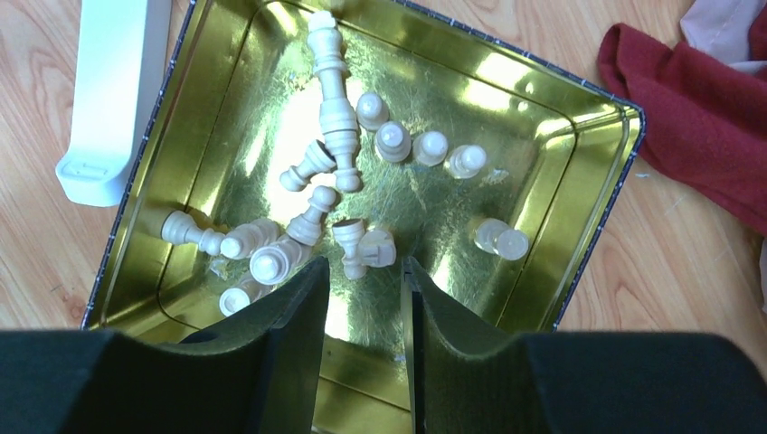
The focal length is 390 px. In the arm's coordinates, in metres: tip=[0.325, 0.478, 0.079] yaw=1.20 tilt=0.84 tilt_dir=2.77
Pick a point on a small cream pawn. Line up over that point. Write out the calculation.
Small cream pawn: at (305, 228)
Spot straight below the gripper: (366, 257)
Error right in the image ≈ -0.029 m
Error up in the image ≈ 0.012 m
Image right, in the arm's axes = (cos(yaw), sin(yaw)) = (cos(1.20), sin(1.20)) = (0.362, 0.932)
Image up, in the arm's axes = (-sin(yaw), cos(yaw)) = (-0.932, 0.362)
Move = error right * image right + error up * image up = -0.029 * (0.362, 0.932) + 0.012 * (-0.932, 0.362) = (-0.022, -0.023) m
New position = tip + move = (0.325, 0.478) + (-0.022, -0.023) = (0.303, 0.455) m
Length of the move = sqrt((-0.022)^2 + (-0.023)^2) = 0.032 m
Lined up before moving (within 0.02 m)? 0.032 >= 0.02, so no
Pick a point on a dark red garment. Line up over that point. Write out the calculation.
Dark red garment: at (701, 99)
Spot straight below the gripper: (366, 257)
Error right in the image ≈ 0.143 m
Error up in the image ≈ 0.068 m
Image right, in the arm's axes = (cos(yaw), sin(yaw)) = (cos(1.20), sin(1.20)) = (0.362, 0.932)
Image up, in the arm's axes = (-sin(yaw), cos(yaw)) = (-0.932, 0.362)
Move = error right * image right + error up * image up = 0.143 * (0.362, 0.932) + 0.068 * (-0.932, 0.362) = (-0.012, 0.158) m
New position = tip + move = (0.325, 0.478) + (-0.012, 0.158) = (0.313, 0.636) m
Length of the move = sqrt((-0.012)^2 + 0.158^2) = 0.158 m
Lined up before moving (within 0.02 m)? 0.158 >= 0.02, so no
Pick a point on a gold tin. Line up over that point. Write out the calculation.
Gold tin: at (461, 85)
Spot straight below the gripper: (366, 257)
Error right in the image ≈ 0.045 m
Error up in the image ≈ 0.082 m
Image right, in the arm's axes = (cos(yaw), sin(yaw)) = (cos(1.20), sin(1.20)) = (0.362, 0.932)
Image up, in the arm's axes = (-sin(yaw), cos(yaw)) = (-0.932, 0.362)
Move = error right * image right + error up * image up = 0.045 * (0.362, 0.932) + 0.082 * (-0.932, 0.362) = (-0.060, 0.072) m
New position = tip + move = (0.325, 0.478) + (-0.060, 0.072) = (0.265, 0.550) m
Length of the move = sqrt((-0.060)^2 + 0.072^2) = 0.094 m
Lined up before moving (within 0.02 m)? 0.094 >= 0.02, so no
